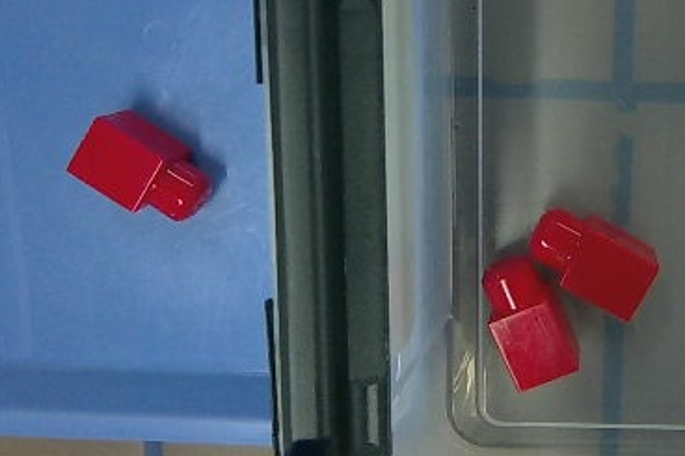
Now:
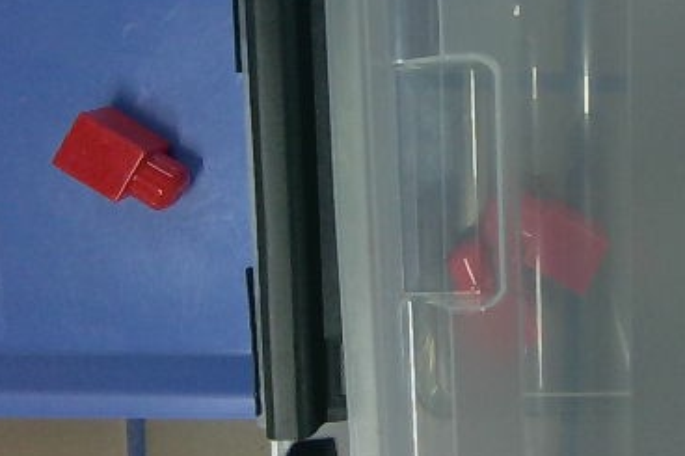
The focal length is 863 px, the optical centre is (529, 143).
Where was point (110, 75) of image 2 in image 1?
[129, 77]
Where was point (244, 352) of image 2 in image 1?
[267, 372]
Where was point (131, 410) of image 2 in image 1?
[148, 432]
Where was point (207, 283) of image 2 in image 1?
[228, 299]
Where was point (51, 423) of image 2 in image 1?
[65, 441]
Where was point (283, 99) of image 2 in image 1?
[308, 115]
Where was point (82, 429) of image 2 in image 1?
[97, 447]
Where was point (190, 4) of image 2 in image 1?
[214, 3]
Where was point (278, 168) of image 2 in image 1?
[301, 192]
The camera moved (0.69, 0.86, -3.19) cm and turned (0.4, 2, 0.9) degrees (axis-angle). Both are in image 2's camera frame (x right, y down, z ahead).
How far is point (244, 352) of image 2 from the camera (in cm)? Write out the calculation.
Same point in image 1: (267, 372)
Lens distortion: small
Without the rotation = (267, 372) rotated by (-0.4, -2, -0.9) degrees = (237, 385)
Disparity in y = 385 - 352 = 33 px
Pixels from centre = 385 - 143 = 242 px
Depth = (focal length · move down - pixels from centre · move ahead) / disparity = (863 · 0.86 - 242 · (-3.19)) / 33 = (742.18 - (-771.98)) / 33 = 1514.16 / 33 = 45.9 cm
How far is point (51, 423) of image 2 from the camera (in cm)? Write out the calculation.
Same point in image 1: (65, 441)
Lens distortion: small
Without the rotation = (65, 441) rotated by (-0.4, -2, -0.9) degrees = (29, 461)
Disparity in y = 461 - 423 = 38 px
Pixels from centre = 461 - 143 = 318 px
Depth = (focal length · move down - pixels from centre · move ahead) / disparity = (863 · 0.86 - 318 · (-3.19)) / 38 = (742.18 - (-1014.42)) / 38 = 1756.6 / 38 = 46.2 cm
